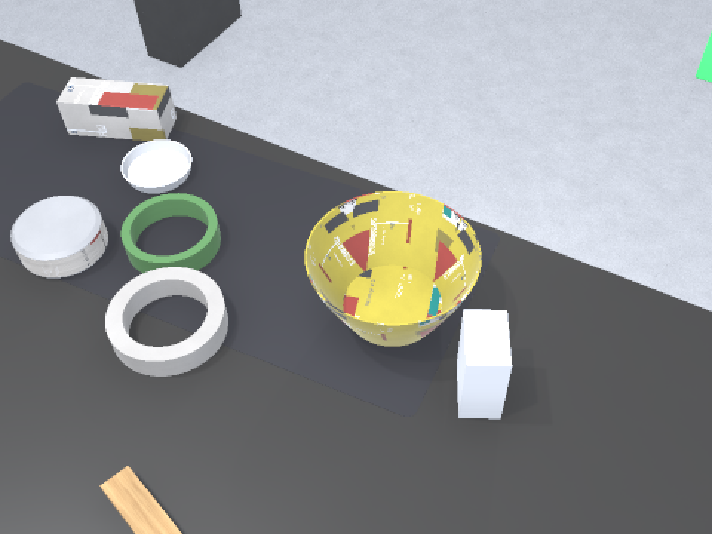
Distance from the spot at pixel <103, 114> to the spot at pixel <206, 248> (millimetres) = 228 millimeters
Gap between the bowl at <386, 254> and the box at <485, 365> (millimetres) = 8 millimeters
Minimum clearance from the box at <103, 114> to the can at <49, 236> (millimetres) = 121 millimeters
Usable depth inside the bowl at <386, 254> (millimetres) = 70 millimeters
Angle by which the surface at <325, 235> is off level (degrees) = 71 deg
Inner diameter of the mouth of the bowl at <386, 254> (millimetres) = 150 millimeters
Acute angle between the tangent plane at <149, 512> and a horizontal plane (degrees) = 0 deg
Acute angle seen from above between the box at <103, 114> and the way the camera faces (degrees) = 80 deg
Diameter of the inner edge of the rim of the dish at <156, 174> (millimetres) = 72 millimeters
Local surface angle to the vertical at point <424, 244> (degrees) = 24 deg
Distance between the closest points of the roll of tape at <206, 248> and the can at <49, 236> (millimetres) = 18 millimeters
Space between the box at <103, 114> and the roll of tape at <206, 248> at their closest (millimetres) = 107 millimeters
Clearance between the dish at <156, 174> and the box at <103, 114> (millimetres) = 9 millimeters
